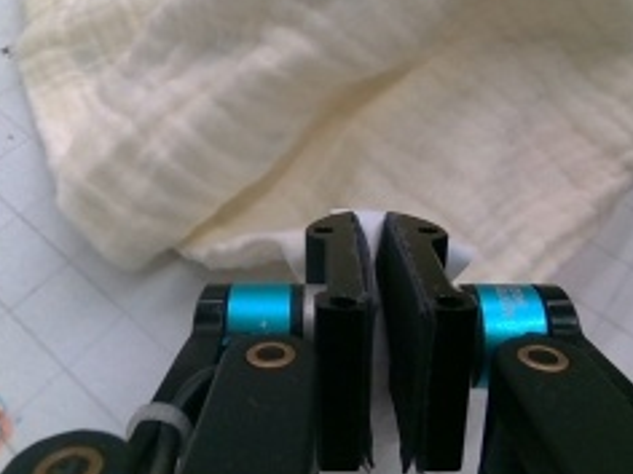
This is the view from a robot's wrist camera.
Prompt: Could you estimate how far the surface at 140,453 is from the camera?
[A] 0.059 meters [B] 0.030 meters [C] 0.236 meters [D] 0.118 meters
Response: A

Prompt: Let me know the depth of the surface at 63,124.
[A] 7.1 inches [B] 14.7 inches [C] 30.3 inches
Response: A

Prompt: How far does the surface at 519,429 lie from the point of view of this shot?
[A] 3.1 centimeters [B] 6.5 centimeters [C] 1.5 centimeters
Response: B

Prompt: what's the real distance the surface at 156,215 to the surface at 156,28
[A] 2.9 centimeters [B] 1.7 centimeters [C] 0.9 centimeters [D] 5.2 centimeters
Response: D

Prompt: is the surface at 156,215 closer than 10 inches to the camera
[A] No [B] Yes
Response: B

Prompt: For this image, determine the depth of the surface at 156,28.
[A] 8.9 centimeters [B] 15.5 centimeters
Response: B

